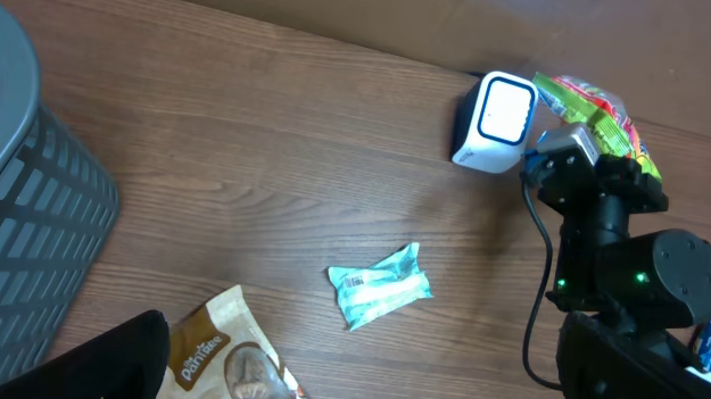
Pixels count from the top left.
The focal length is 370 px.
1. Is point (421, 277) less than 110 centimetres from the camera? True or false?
True.
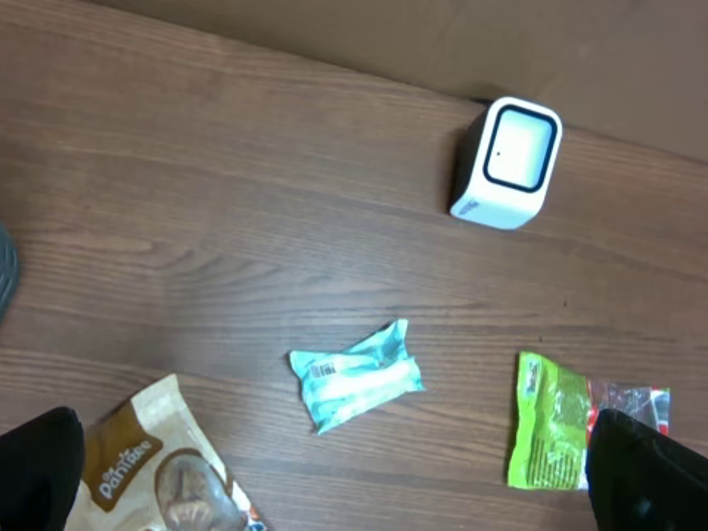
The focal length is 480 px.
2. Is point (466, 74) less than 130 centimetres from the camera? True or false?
True.
